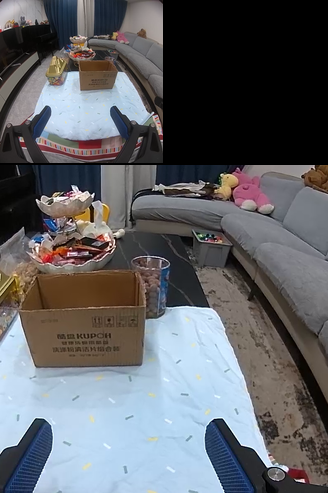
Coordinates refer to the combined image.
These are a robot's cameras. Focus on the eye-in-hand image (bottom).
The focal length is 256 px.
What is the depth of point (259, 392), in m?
0.97
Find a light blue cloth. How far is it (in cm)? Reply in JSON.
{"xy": [92, 411], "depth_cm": 45.5}
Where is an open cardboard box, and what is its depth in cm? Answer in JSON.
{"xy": [86, 320], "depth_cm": 44.7}
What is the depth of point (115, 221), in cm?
253.9
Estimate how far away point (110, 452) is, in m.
0.40
